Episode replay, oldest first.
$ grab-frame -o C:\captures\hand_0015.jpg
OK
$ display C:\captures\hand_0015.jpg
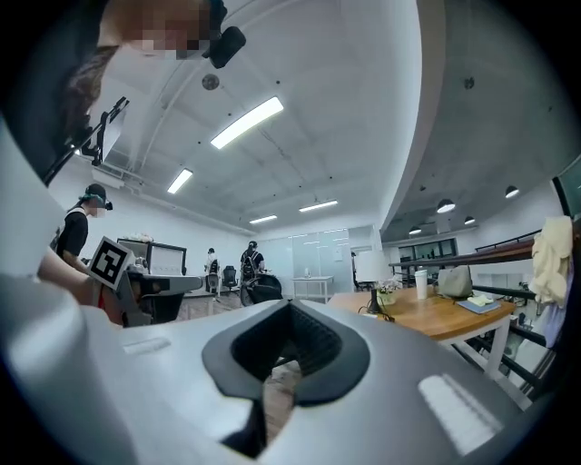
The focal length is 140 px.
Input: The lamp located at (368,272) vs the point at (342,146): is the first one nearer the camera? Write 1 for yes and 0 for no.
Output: 1
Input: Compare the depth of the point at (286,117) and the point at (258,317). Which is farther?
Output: The point at (286,117)
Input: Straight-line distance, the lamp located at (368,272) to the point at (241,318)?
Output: 2.5 feet
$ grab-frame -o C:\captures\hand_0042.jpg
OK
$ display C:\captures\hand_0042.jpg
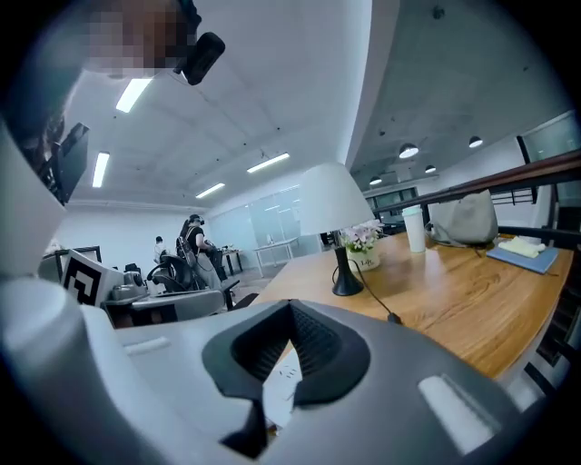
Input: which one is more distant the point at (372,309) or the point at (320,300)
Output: The point at (320,300)
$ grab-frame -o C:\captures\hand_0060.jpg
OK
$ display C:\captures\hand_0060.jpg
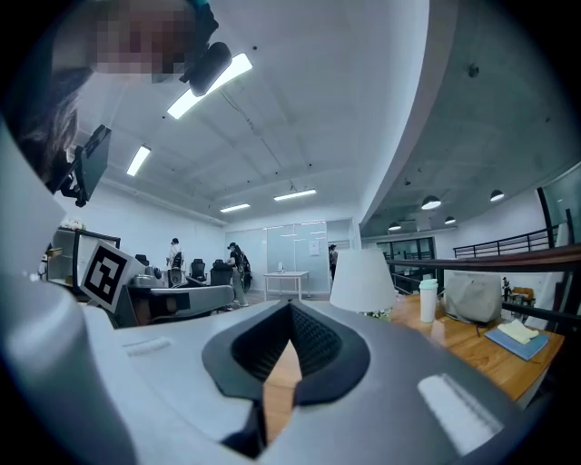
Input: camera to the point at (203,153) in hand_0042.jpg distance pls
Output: 10.4 feet
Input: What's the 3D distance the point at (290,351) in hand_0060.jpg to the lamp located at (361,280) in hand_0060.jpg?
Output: 1.2 feet
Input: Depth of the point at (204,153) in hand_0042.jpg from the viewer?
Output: 10.3 feet
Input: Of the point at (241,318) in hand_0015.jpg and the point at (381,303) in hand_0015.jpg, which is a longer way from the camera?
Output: The point at (381,303) in hand_0015.jpg
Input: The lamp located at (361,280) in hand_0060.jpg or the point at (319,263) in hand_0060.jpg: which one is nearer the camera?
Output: The lamp located at (361,280) in hand_0060.jpg
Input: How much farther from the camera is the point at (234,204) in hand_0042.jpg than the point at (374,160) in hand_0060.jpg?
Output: 9.7 feet
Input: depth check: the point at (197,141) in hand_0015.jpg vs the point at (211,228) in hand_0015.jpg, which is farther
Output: The point at (211,228) in hand_0015.jpg
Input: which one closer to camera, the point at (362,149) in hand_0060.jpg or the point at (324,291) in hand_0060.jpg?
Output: The point at (362,149) in hand_0060.jpg
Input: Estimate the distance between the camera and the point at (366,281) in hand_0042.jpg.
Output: 1.3 feet
